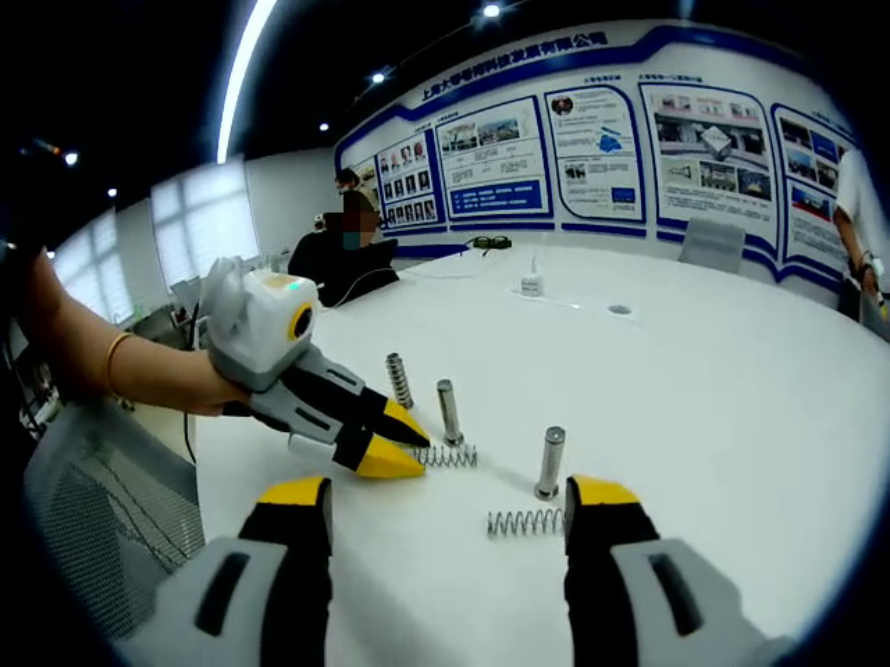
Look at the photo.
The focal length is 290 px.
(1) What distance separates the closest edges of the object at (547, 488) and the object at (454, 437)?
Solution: about 3.0 in
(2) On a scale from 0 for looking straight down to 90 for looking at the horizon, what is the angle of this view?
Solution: about 66°
